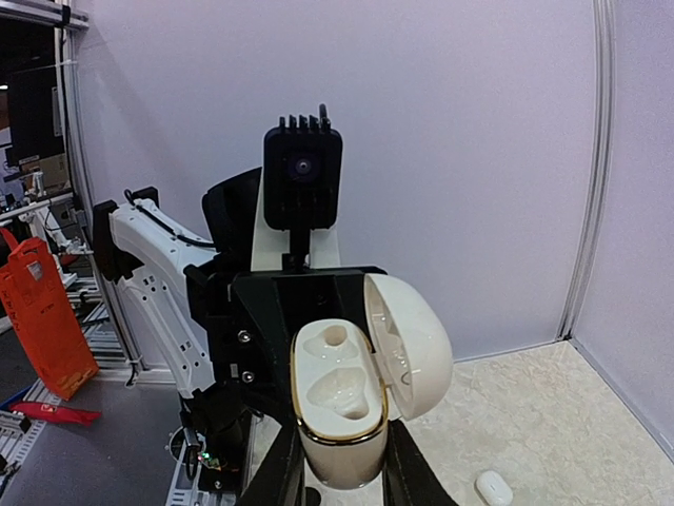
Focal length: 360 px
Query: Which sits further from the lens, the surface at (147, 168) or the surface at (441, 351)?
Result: The surface at (147, 168)
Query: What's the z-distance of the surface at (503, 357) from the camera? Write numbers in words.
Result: Seventy centimetres
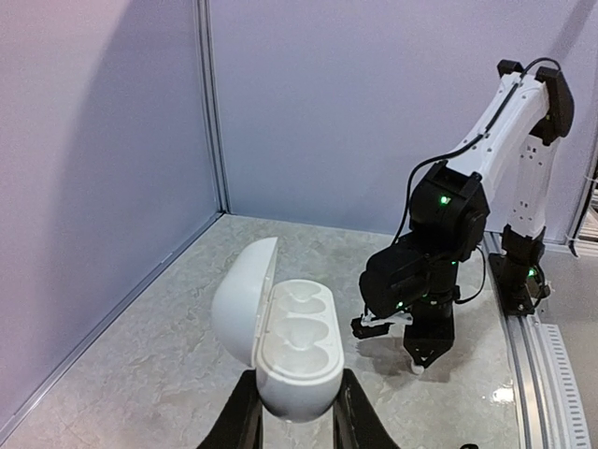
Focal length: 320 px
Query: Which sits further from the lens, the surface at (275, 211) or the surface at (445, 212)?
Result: The surface at (275, 211)
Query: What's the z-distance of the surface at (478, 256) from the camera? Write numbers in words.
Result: Sixty-six centimetres
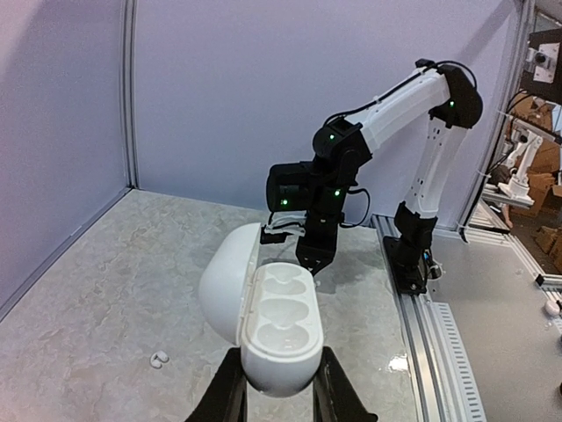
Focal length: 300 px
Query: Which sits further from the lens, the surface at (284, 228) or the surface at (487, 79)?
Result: The surface at (487, 79)
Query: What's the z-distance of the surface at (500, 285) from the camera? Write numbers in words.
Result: Sixty centimetres
